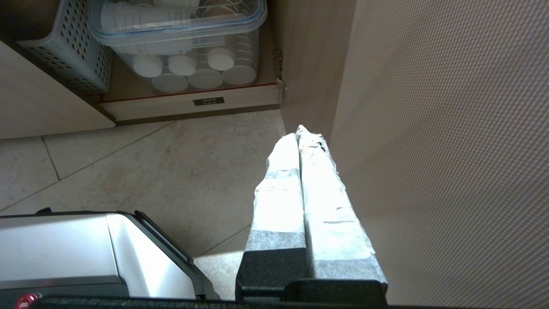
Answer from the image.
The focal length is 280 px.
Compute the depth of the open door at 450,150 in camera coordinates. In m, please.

about 0.120 m

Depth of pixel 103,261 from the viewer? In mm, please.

about 422 mm

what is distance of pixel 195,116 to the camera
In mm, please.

about 765 mm

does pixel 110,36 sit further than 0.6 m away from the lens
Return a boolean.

false

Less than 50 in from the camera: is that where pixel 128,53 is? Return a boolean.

true

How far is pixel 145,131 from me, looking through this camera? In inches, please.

about 29.5 in

